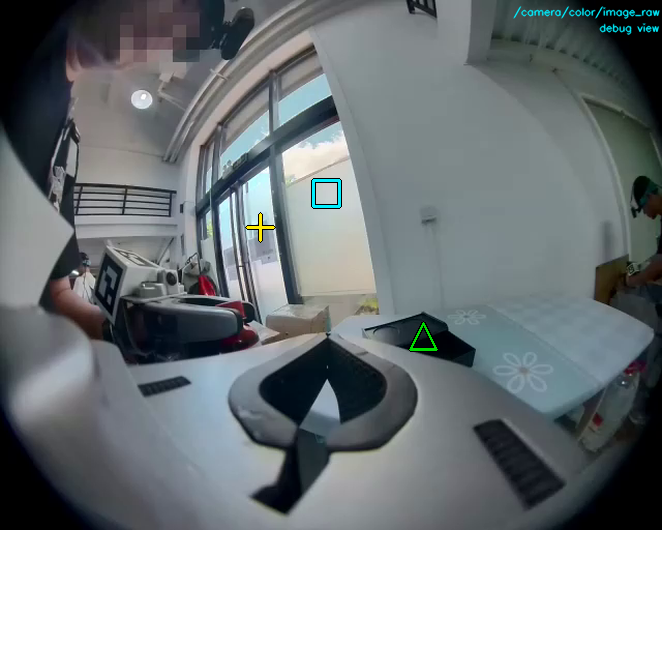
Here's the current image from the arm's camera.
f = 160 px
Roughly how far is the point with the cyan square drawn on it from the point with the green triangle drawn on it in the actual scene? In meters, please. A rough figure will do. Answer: Roughly 1.4 m in a straight line.
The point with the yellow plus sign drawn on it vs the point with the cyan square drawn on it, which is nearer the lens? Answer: Should be the point with the cyan square drawn on it.
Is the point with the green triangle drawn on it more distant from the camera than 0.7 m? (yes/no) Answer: no
